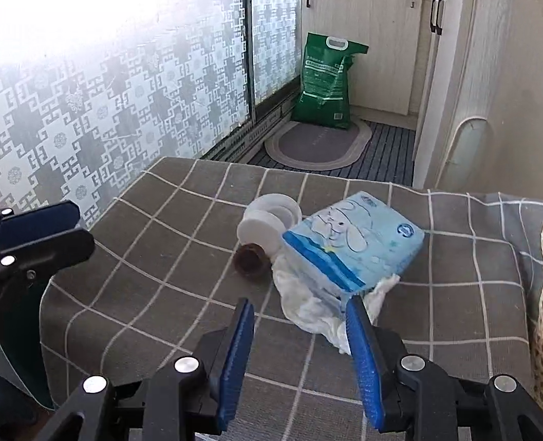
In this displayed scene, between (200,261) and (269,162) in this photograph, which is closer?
(200,261)

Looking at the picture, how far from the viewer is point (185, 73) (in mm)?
731

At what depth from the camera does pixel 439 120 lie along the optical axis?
1.637ft

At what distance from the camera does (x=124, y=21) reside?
1.620ft

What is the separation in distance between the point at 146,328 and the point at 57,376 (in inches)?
3.01

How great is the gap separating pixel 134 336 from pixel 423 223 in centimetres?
19.4

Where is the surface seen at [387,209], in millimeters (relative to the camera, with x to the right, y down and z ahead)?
(74, -7, 191)

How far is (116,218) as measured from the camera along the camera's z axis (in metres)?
0.204

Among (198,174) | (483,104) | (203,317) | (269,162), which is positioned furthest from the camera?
(269,162)

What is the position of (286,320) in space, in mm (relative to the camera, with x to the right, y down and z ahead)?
(8, 56, 171)

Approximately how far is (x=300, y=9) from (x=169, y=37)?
3.220 feet

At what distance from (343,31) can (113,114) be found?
1069 mm

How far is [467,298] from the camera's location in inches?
6.14

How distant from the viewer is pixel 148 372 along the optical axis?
0.129m

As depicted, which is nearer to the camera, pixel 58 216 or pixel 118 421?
pixel 118 421

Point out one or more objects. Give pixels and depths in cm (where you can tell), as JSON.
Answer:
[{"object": "crumpled white tissue", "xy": [316, 313], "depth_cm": 15.7}, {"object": "small brown scrap", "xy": [250, 263], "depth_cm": 19.2}, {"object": "dark teal bin", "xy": [25, 339]}, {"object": "light blue tissue pack", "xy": [352, 244], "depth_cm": 17.1}, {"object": "white tape roll", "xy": [267, 218], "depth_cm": 19.3}]

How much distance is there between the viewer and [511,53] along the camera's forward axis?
0.327m

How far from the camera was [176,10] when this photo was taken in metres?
0.610
